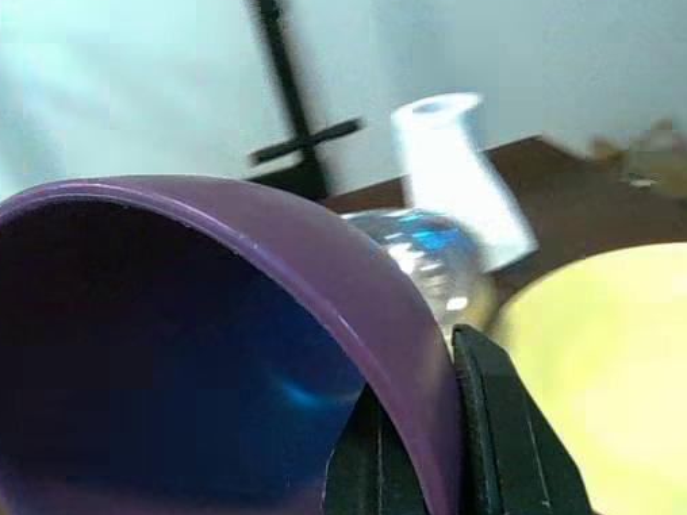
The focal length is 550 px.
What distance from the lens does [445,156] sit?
428mm

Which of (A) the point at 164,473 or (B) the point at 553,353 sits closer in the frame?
(A) the point at 164,473

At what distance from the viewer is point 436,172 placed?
0.43 meters

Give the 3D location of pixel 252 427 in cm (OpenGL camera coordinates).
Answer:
(-2.4, -4.4, -14.2)

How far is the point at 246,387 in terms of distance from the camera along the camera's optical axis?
14.4 centimetres

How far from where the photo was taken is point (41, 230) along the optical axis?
8.3cm

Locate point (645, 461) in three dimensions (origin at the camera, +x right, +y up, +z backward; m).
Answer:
(0.129, -0.087, -0.225)

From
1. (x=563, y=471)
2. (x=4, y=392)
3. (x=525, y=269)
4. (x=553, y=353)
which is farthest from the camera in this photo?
(x=525, y=269)

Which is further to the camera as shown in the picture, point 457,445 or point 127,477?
point 127,477

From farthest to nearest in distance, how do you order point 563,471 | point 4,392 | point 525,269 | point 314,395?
point 525,269, point 314,395, point 4,392, point 563,471

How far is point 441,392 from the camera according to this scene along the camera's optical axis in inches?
2.84

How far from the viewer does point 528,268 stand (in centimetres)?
39.7

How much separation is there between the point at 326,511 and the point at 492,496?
0.02m

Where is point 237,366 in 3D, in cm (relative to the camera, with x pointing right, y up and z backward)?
(-2.7, -2.9, -14.3)

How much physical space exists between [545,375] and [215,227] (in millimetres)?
253

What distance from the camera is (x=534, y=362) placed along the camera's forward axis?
0.28 meters

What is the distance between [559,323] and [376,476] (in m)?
0.27

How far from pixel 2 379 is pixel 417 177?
376mm

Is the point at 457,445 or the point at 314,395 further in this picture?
the point at 314,395

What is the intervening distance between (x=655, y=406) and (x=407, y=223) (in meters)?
0.17

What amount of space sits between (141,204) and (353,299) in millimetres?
28

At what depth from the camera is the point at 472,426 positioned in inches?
2.88

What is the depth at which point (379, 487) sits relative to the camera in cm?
6.5
